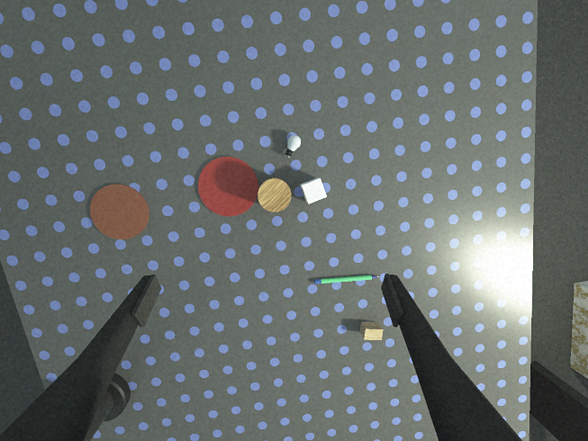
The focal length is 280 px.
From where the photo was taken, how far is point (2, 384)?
4.785 ft

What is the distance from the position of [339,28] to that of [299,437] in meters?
0.74

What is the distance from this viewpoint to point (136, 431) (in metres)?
0.53

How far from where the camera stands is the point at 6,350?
1427 millimetres

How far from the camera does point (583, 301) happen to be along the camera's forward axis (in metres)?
1.58

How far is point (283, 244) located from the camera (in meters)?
0.48

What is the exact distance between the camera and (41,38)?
0.40 meters

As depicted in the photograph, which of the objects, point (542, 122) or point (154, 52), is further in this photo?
point (542, 122)

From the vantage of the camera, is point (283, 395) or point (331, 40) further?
point (283, 395)

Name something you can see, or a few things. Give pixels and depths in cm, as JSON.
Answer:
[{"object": "cylinder", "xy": [274, 194], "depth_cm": 42.0}, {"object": "coaster", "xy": [228, 186], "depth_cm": 45.3}, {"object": "block", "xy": [371, 330], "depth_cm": 49.8}, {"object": "bulb", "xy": [293, 145], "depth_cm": 43.5}, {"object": "cube", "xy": [313, 190], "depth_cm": 43.8}, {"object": "pen", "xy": [344, 279], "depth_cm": 49.4}]

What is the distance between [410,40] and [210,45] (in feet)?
1.02

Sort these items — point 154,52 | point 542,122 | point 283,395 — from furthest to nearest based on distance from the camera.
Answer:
point 542,122 → point 283,395 → point 154,52

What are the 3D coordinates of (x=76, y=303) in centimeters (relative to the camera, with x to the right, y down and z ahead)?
(-37.5, 14.3, 47.2)

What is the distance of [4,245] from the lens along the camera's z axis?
0.45 meters

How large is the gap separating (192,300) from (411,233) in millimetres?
405

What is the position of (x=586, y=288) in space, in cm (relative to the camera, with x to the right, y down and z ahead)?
(160.1, 37.2, 155.3)

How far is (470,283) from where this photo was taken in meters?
0.52

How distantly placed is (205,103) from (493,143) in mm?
483
